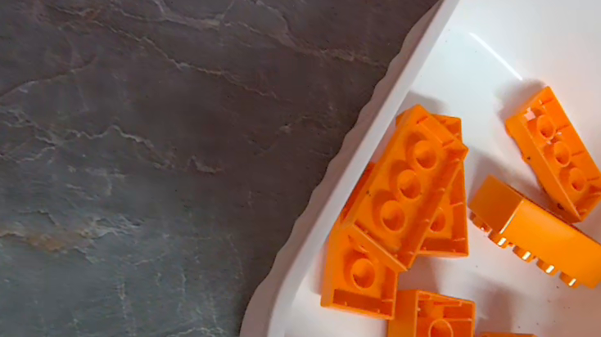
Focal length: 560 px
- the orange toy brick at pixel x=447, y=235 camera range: 0.264 m
